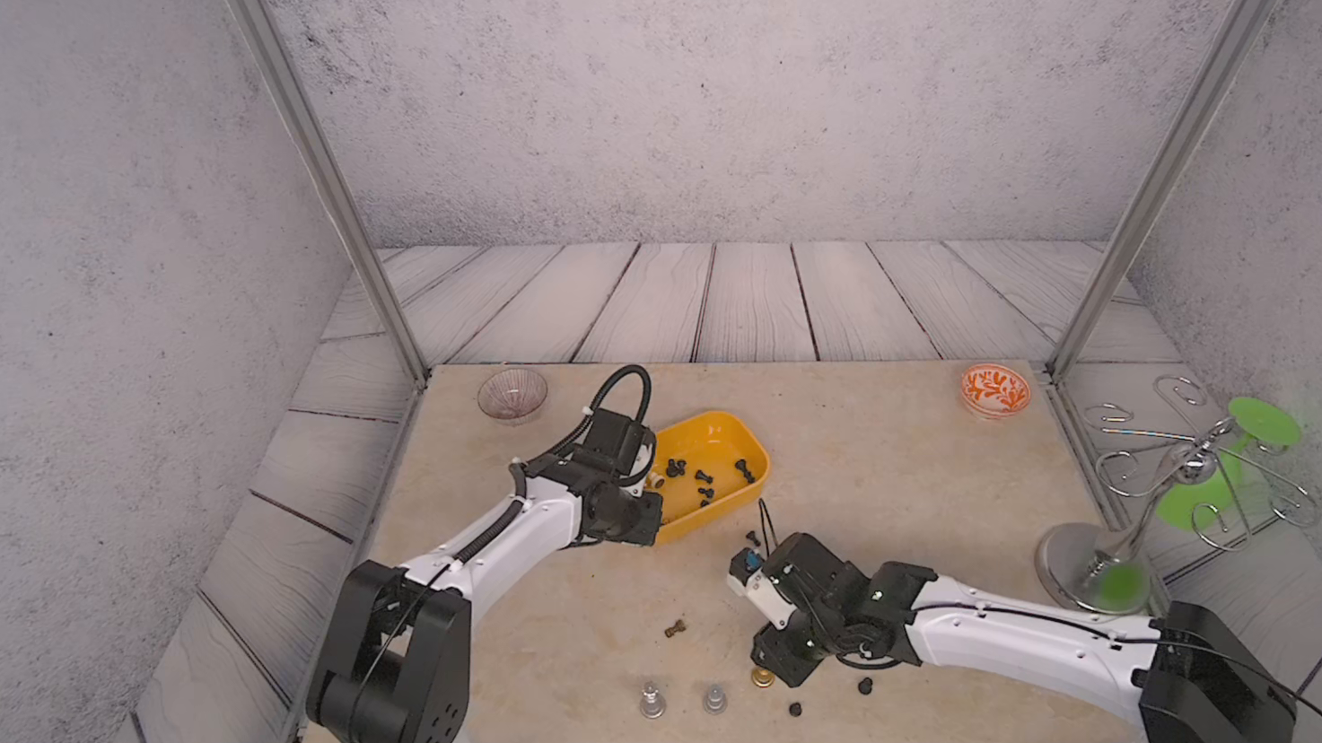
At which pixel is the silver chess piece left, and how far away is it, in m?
(652, 707), 0.837 m
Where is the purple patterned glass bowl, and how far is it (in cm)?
(512, 393), 116.7 cm
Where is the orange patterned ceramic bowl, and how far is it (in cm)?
(995, 392), 116.6 cm
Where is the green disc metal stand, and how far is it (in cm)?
(1203, 500), 69.8 cm
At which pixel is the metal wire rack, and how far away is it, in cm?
(1186, 450), 75.4 cm
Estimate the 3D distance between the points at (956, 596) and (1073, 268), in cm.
78.3
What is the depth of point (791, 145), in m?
0.965
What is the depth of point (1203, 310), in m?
0.924
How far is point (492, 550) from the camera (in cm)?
53.6
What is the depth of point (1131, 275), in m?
1.074
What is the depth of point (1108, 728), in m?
0.838
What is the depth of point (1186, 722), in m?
0.417
